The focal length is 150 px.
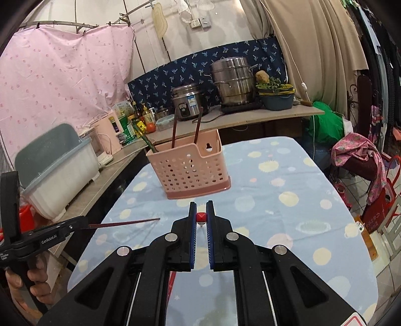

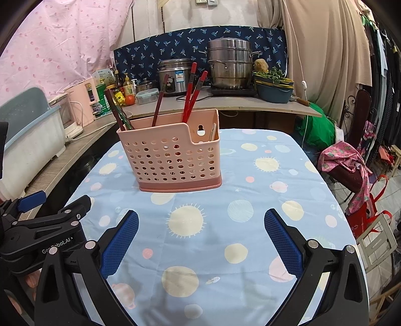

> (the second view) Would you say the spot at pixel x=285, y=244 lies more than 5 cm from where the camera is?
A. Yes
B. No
A
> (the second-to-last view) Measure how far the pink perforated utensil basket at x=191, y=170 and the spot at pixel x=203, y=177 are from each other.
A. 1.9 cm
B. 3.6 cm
B
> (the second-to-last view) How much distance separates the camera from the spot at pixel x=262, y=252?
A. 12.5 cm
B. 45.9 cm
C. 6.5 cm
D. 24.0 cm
C
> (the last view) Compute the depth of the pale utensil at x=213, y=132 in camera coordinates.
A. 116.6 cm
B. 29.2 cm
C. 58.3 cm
B
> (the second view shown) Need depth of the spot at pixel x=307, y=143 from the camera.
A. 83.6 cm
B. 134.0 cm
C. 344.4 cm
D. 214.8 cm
A
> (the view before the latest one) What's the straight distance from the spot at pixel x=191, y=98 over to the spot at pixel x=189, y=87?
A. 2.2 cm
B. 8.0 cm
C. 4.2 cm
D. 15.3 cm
B
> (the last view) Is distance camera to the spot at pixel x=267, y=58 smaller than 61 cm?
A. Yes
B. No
B
